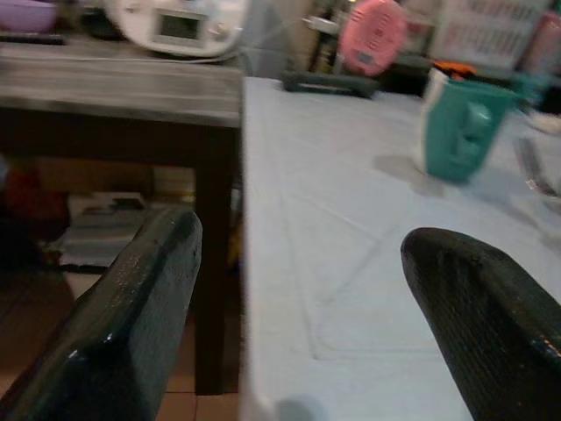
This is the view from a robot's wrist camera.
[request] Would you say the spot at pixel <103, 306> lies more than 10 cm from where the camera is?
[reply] nope
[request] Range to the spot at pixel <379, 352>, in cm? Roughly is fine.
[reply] around 17 cm
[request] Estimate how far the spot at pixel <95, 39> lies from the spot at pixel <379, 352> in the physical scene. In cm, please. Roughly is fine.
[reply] around 106 cm
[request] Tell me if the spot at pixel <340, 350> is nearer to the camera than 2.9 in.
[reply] nope
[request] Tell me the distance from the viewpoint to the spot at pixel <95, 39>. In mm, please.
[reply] around 921 mm
